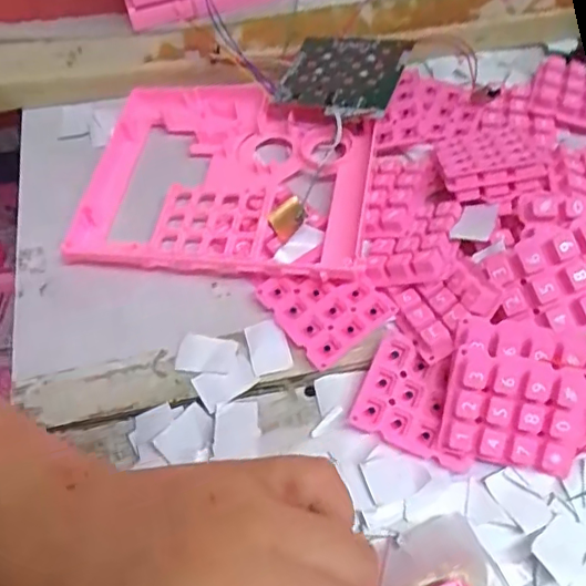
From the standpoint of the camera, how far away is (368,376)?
11.77 inches

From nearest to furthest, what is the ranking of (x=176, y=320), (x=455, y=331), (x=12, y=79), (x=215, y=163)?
(x=455, y=331) → (x=176, y=320) → (x=215, y=163) → (x=12, y=79)

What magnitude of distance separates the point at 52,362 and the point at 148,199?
111 mm

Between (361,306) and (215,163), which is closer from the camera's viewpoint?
(361,306)

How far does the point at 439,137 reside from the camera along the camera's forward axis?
0.370 meters

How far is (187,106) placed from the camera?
1.318 feet

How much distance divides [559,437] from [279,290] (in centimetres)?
15.1

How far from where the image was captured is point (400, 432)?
0.292 m

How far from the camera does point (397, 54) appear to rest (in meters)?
0.374

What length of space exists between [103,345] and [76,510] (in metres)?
0.135

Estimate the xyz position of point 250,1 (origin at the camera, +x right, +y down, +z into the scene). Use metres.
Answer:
(-0.028, -0.192, 0.412)

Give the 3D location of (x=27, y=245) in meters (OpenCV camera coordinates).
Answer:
(-0.153, -0.027, 0.361)

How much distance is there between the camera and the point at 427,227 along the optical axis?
325 millimetres

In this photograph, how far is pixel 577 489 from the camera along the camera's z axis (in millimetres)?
275

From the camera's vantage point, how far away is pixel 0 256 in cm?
84.8

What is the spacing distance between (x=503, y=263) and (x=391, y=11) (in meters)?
0.204

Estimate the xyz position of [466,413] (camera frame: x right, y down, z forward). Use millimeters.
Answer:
(78, 54, 276)

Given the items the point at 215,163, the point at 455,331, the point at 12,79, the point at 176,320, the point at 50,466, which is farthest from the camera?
the point at 12,79

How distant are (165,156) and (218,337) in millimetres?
131

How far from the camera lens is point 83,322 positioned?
0.331m

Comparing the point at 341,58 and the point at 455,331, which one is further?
the point at 341,58

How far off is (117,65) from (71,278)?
16.2cm

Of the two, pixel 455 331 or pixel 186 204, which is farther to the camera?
pixel 186 204
